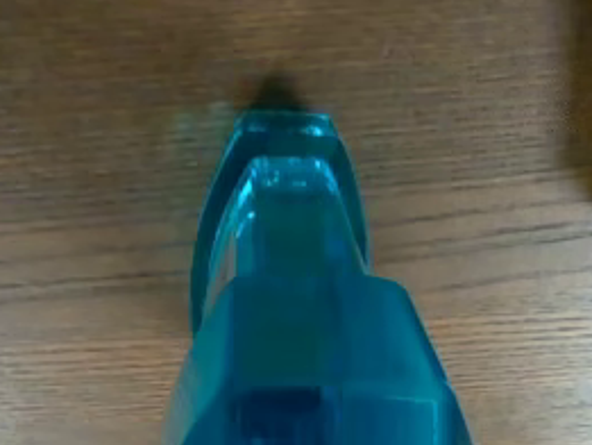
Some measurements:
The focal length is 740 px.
Q: Identify the one closer to the camera: pixel (568, 309) or pixel (171, 32).
A: pixel (171, 32)
Q: How far into the scene is pixel (579, 135), counting from the camera, in cm? Leave out the unit.
A: 18.9
Q: Which one is deeper in the image, pixel (100, 71) or pixel (479, 350)?
A: pixel (479, 350)
Q: What's the depth of pixel (450, 169) in this frame, in cm? Leave out the unit.
A: 19.0
Q: Measure how far pixel (479, 350) and pixel (450, 169) are from each other. Answer in cm. Leave out the unit.
A: 5.5
Q: I want to know how far pixel (579, 135) is from pixel (100, 71). Answer in cm. Leave out the unit.
A: 12.1
Q: Let me know the depth of pixel (545, 359). Answer in cm. Leave out the unit.
A: 21.1
Q: Next, the distance between pixel (568, 309) and pixel (171, 32). Answer in cm. Leave out the unit.
A: 13.0
